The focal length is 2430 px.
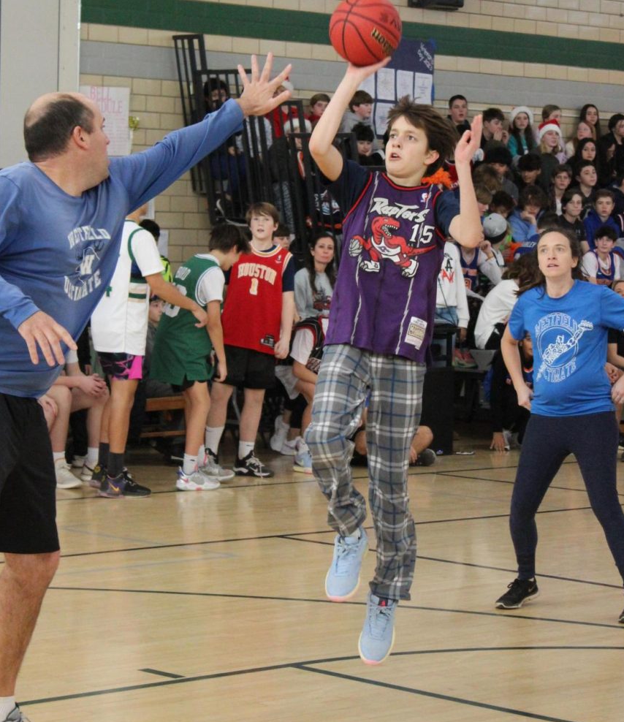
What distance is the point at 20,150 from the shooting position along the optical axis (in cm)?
1151

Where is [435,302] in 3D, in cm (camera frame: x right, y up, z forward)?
(43, 21, 856)

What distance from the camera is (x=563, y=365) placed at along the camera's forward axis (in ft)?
35.4

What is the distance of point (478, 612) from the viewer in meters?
10.8

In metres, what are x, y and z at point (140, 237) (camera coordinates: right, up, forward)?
(-1.11, 0.80, 15.72)

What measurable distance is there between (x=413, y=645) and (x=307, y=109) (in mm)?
16476

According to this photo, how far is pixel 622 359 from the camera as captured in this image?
1877 centimetres

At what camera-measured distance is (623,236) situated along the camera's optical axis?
27.0 metres

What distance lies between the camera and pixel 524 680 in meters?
8.75

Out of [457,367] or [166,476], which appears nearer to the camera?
[166,476]

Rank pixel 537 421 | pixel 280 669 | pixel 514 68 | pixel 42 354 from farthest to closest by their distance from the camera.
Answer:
1. pixel 514 68
2. pixel 537 421
3. pixel 280 669
4. pixel 42 354

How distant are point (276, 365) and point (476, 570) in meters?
7.38

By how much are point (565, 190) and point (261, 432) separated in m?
6.07

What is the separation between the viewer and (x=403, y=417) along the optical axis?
8336mm

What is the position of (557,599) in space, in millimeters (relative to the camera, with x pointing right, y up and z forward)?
(1150, -1115, 11349)

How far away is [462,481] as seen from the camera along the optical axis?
18.5 meters

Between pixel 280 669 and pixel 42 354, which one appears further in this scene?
pixel 280 669

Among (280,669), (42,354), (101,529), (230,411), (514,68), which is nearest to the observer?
(42,354)

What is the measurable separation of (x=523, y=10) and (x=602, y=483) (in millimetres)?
19710

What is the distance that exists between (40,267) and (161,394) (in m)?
12.6

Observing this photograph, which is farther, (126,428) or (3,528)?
(126,428)

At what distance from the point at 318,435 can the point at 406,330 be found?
0.51 meters

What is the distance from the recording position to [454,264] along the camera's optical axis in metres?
21.2
